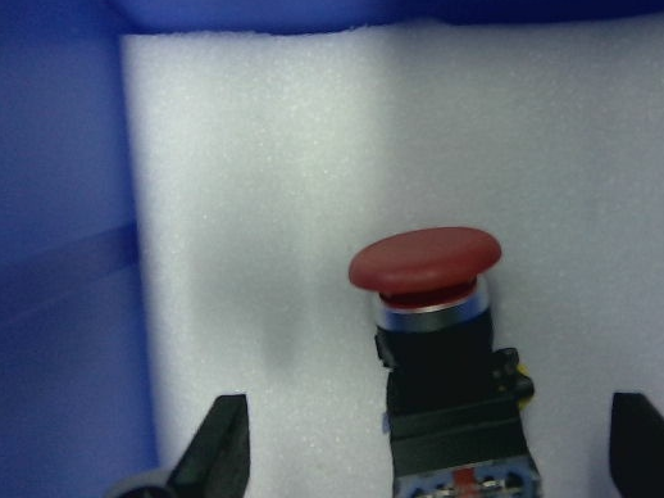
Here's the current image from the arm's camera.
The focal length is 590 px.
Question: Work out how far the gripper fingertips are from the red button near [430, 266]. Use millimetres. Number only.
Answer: 46

